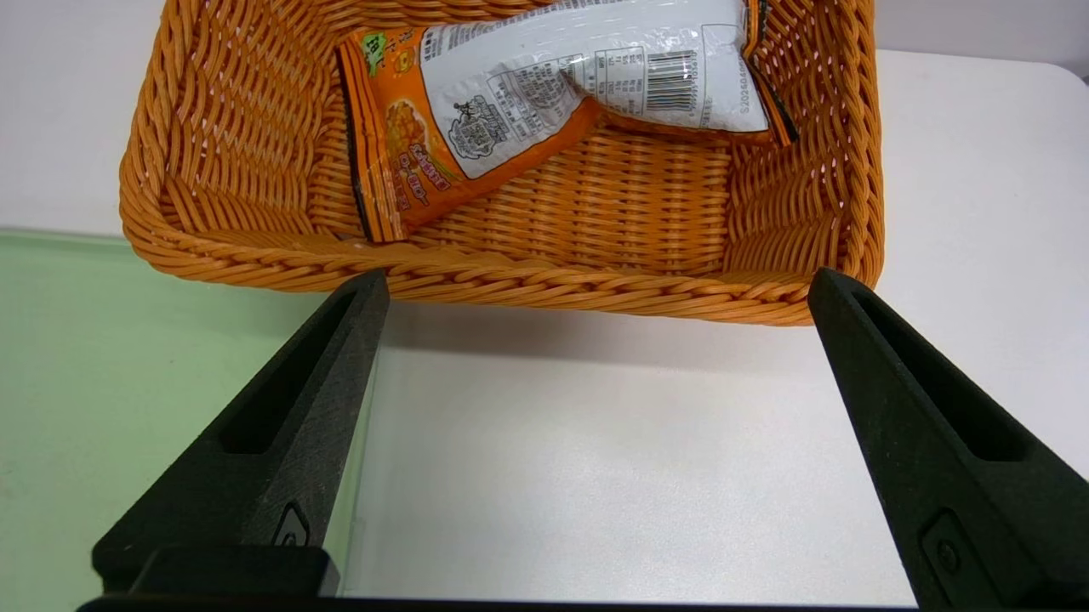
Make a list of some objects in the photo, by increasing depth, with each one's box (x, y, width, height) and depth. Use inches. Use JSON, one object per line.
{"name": "orange snack bag", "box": [338, 0, 453, 242], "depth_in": 9.5}
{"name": "brown wicker basket", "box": [120, 0, 763, 325], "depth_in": 9.7}
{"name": "green mat", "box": [0, 231, 370, 381], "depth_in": 10.9}

